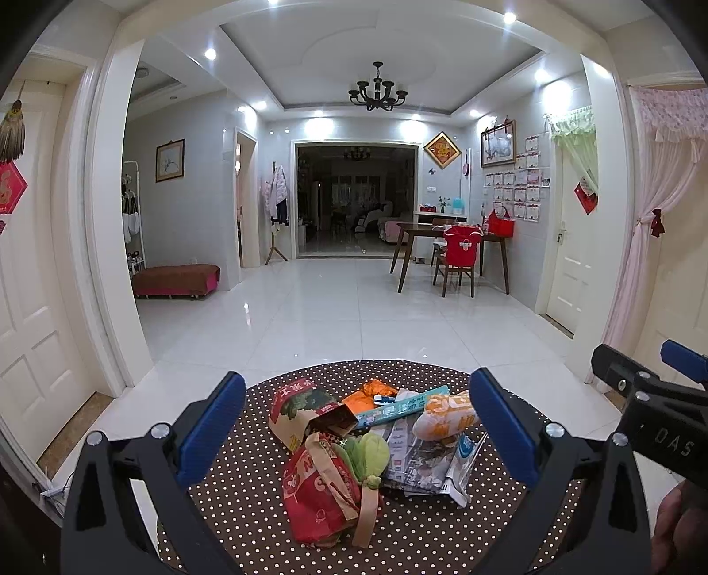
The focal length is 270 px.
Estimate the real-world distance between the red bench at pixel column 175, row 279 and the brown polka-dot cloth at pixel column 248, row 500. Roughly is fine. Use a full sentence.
The Euclidean distance from the red bench at pixel column 175, row 279 to the brown polka-dot cloth at pixel column 248, row 500 measures 319 centimetres.
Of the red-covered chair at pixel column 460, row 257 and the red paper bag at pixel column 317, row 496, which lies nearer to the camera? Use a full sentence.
Weighing the red-covered chair at pixel column 460, row 257 against the red paper bag at pixel column 317, row 496 for camera distance, the nearer is the red paper bag.
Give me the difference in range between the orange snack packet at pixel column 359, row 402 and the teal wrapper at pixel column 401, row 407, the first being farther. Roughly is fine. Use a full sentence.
Behind the teal wrapper at pixel column 401, row 407, at a greater camera distance, sits the orange snack packet at pixel column 359, row 402, by 6 centimetres.
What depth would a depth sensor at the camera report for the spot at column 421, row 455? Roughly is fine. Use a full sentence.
The camera sees the spot at column 421, row 455 at a depth of 25 centimetres.
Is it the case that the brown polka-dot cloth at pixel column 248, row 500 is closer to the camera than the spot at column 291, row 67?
Yep.
